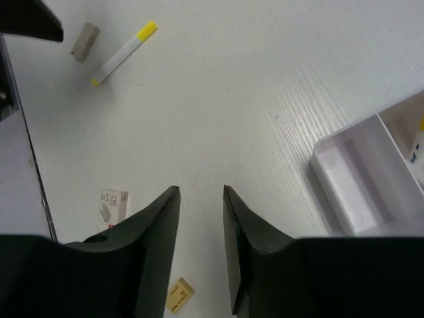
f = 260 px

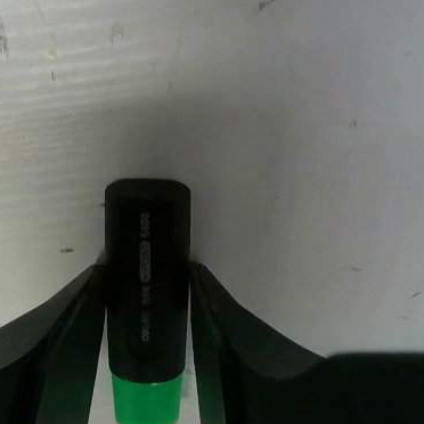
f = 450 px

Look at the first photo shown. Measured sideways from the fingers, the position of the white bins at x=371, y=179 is 6 inches right.
